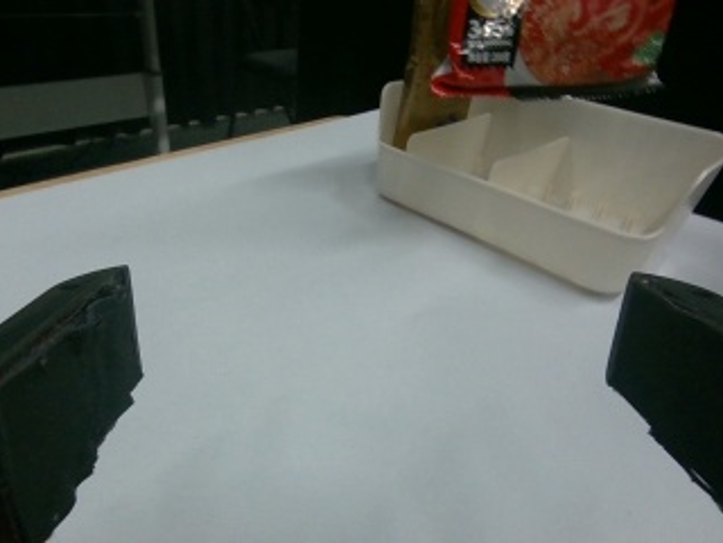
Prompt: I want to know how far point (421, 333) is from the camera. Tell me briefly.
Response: About 28.9 cm from the camera.

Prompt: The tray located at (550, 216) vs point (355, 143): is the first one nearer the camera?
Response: Yes.

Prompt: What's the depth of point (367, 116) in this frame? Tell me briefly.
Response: Roughly 64.1 cm from the viewpoint.

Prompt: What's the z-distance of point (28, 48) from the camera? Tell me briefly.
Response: 155.9 cm, roughly.

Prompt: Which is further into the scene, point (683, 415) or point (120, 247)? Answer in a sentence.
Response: Point (120, 247) is deeper.

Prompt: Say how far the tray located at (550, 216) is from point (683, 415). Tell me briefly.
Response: Close to 26.9 cm.

